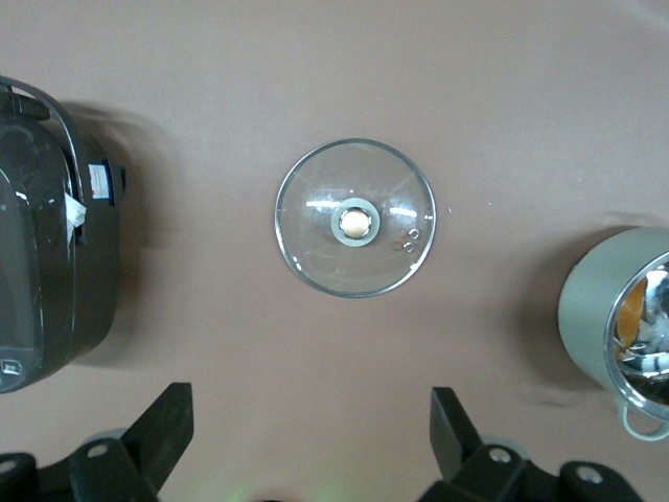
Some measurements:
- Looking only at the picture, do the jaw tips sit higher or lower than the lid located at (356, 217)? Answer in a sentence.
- In the picture, the jaw tips appear lower than the lid located at (356, 217).
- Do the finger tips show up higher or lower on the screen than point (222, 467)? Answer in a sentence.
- The finger tips are higher in the image.
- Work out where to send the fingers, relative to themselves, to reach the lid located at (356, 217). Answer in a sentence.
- In the end effector's own frame, reaching the lid located at (356, 217) takes a move of 36 mm to the right, 80 mm up and 404 mm forward.
